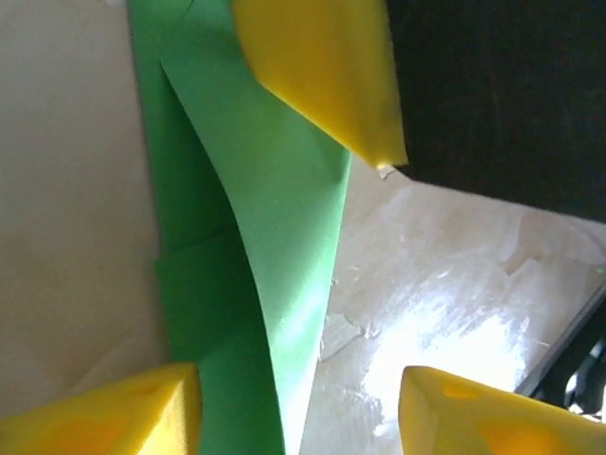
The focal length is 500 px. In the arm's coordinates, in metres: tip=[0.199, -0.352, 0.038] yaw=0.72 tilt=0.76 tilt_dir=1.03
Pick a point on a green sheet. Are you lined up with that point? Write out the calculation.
Green sheet: pixel (250, 182)
Spot straight below the gripper: (235, 345)
Error right in the picture ≈ 0.003 m
Error up in the picture ≈ 0.037 m
Picture right, in the arm's axes = (cos(yaw), sin(yaw)) = (cos(0.72), sin(0.72)) = (0.752, 0.659)
Picture up, in the arm's axes = (-sin(yaw), cos(yaw)) = (-0.659, 0.752)
Move = error right × picture right + error up × picture up = 0.003 × (0.752, 0.659) + 0.037 × (-0.659, 0.752) = (-0.022, 0.030) m
New position = tip + move = (0.199, -0.352) + (-0.022, 0.030) = (0.177, -0.322) m
Length of the move = √((-0.022)² + 0.030²) = 0.037 m
Lined up (within 0.02 m)? 0.037 ≥ 0.02, so no
